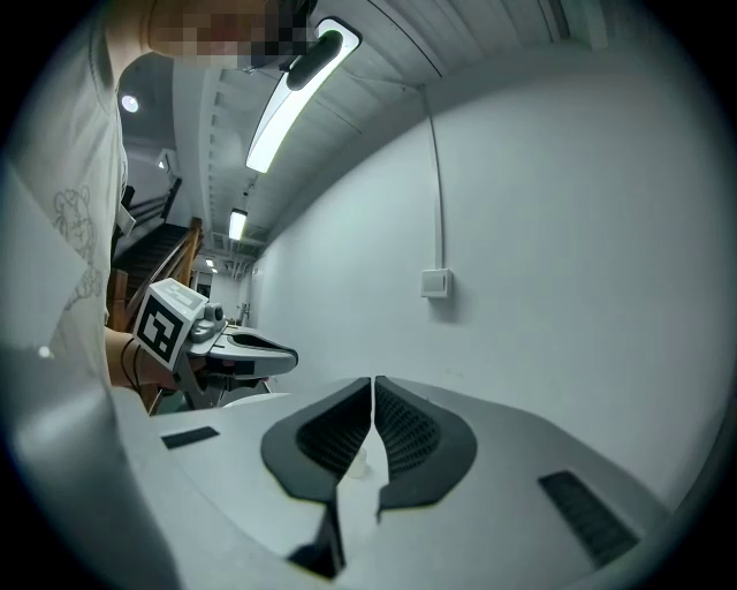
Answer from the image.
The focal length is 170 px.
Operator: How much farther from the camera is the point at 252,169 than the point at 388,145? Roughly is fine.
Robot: About 0.6 meters
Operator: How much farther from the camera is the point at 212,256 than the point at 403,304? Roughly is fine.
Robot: About 2.5 meters
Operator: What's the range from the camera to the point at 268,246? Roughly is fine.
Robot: About 2.6 meters
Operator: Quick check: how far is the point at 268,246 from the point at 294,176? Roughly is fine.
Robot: About 1.4 meters
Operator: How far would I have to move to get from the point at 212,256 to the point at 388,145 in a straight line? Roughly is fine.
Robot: About 4.4 meters
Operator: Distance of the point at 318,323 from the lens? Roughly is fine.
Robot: About 1.0 meters
